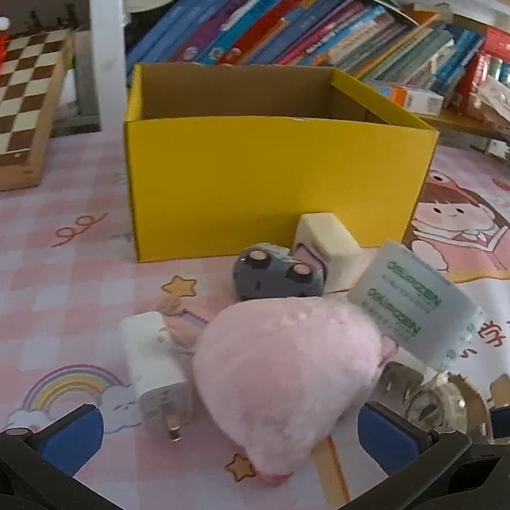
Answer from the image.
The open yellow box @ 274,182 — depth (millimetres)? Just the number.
276

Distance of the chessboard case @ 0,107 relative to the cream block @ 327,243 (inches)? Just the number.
16

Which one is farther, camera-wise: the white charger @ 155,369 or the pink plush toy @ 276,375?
white charger

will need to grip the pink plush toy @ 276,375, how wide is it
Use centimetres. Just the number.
9

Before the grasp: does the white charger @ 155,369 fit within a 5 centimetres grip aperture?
Yep

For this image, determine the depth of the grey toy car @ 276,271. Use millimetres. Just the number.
254

